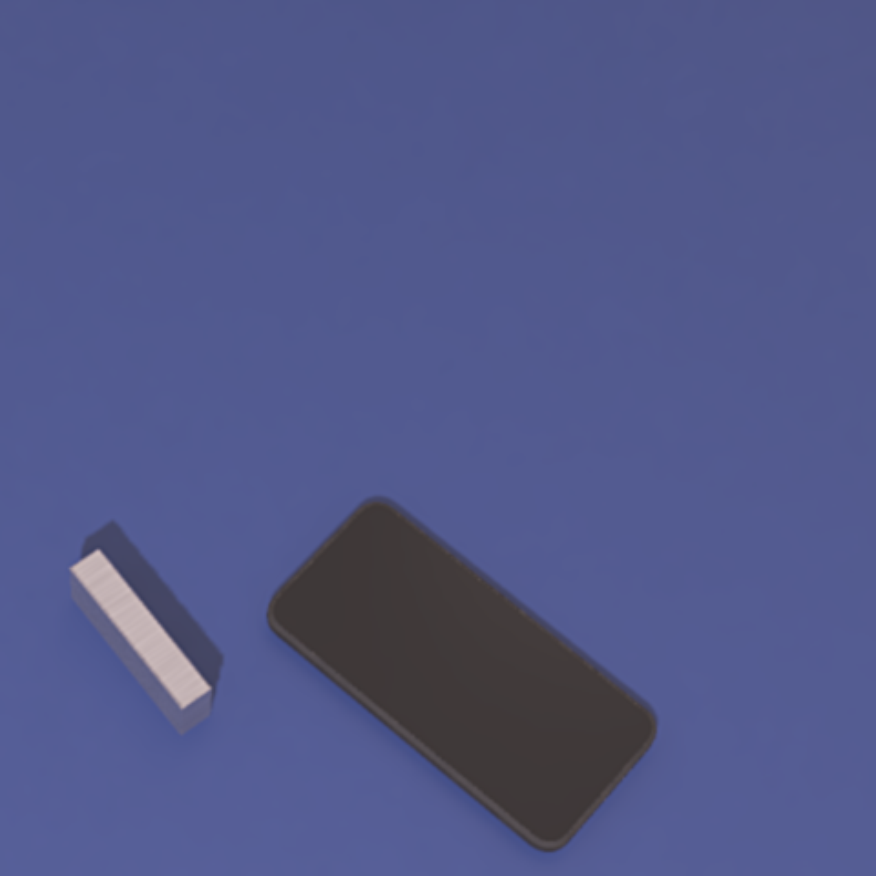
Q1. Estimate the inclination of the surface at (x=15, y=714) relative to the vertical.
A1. about 90°

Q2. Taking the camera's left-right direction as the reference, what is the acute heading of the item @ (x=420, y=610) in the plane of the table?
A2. about 40°

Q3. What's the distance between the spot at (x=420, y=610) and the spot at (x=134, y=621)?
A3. about 113 millimetres

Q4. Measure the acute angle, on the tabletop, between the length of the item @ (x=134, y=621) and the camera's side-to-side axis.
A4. about 51°

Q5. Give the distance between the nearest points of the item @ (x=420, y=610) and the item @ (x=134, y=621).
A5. about 40 millimetres

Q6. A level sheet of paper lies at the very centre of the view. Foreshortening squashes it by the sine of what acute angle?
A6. about 62°

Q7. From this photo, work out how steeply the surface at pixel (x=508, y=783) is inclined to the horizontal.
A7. about 0°

